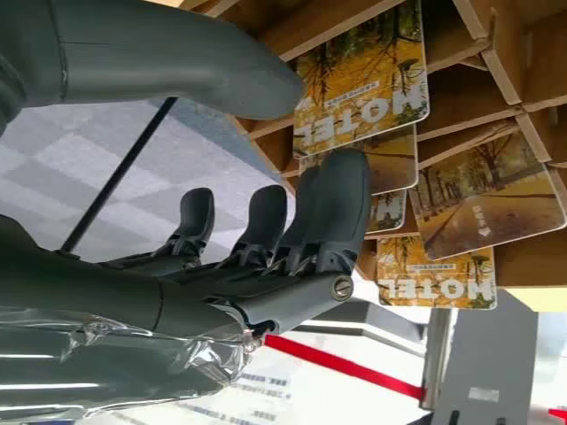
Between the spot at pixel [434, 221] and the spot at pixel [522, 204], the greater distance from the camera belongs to the spot at pixel [434, 221].
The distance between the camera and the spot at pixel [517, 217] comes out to 15.6 centimetres.
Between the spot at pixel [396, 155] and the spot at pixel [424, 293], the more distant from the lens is the spot at pixel [424, 293].
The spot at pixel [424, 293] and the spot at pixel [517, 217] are 7.0 centimetres apart.
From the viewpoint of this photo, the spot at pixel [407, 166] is 15.5 centimetres away.
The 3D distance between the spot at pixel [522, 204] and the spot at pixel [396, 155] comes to 5.4 centimetres.
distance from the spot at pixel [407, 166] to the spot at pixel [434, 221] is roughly 4.2 centimetres
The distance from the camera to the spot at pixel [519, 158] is 15.9 centimetres.
